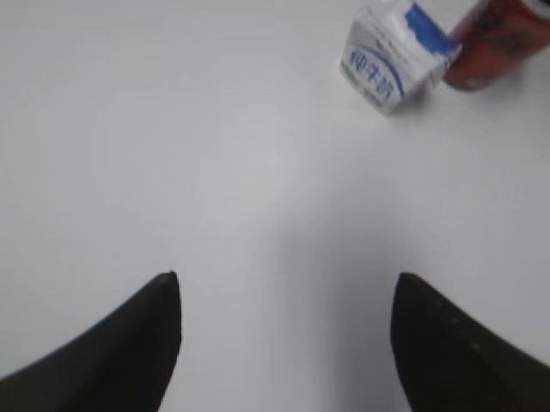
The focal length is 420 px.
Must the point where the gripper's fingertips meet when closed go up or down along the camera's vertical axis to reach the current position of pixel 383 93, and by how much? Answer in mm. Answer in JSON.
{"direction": "up", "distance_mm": 112}

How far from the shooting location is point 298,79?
15.03 inches

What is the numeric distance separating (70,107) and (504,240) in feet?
1.324

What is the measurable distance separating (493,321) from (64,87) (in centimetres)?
43.4

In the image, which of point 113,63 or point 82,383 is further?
point 113,63

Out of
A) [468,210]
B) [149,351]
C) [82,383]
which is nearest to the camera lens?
[82,383]

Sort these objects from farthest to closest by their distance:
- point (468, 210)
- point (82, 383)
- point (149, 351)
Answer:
1. point (468, 210)
2. point (149, 351)
3. point (82, 383)

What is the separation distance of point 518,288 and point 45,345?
413 millimetres

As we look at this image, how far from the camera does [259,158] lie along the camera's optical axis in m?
0.379

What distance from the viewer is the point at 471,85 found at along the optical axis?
1.172 feet

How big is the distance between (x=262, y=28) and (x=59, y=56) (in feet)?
0.631

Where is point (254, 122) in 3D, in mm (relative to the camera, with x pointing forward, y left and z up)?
(382, 21, 65)

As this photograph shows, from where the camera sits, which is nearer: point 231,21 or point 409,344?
point 409,344

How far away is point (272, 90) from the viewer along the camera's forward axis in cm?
38.3

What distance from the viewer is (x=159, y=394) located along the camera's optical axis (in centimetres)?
10.4

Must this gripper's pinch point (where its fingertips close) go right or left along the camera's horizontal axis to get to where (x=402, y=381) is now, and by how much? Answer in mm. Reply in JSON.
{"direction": "right", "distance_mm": 30}

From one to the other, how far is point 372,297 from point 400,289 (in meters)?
0.267

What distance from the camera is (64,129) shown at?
394mm

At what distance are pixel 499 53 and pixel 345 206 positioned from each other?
0.162 metres

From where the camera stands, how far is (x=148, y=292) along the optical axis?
104 mm

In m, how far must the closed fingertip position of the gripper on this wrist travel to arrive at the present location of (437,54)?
0.227

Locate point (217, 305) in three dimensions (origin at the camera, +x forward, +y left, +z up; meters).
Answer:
(0.372, 0.053, -0.098)

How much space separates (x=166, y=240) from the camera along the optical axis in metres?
0.380

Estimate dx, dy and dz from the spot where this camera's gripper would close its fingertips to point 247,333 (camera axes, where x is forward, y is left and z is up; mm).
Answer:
(249, 28, -89)

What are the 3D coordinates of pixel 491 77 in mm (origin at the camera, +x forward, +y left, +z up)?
(330, -166, 90)

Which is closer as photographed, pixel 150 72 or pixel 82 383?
pixel 82 383

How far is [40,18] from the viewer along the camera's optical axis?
404mm
